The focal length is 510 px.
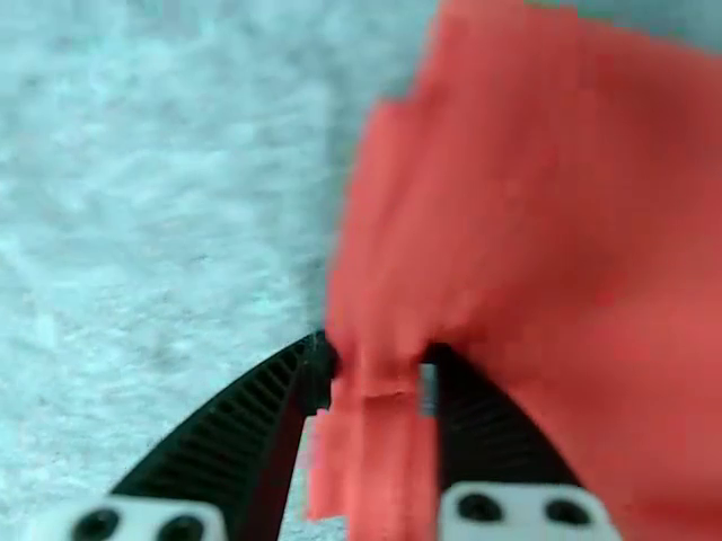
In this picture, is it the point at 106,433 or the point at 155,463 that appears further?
the point at 106,433

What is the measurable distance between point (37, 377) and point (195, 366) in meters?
0.04

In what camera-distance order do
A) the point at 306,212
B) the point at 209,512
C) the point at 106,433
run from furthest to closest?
the point at 106,433
the point at 306,212
the point at 209,512

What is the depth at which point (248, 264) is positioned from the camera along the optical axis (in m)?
0.10

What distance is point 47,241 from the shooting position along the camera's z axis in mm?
98

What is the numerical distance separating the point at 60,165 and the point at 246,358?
57mm

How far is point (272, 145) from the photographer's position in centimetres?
8.5

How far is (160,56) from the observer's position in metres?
0.08

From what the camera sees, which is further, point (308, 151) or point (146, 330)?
point (146, 330)

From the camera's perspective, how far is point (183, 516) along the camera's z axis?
2.89 inches

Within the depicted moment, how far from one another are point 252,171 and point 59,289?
50 mm

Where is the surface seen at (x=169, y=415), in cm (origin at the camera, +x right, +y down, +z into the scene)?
(-4.6, 3.9, 13.2)

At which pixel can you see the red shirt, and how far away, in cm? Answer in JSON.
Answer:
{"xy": [542, 202], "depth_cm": 9.5}

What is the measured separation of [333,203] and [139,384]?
70 millimetres

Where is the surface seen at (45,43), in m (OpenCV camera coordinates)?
(-0.044, -0.032, 0.075)

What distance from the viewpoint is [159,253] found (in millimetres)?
99

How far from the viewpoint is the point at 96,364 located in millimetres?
120

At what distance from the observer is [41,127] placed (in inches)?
3.28
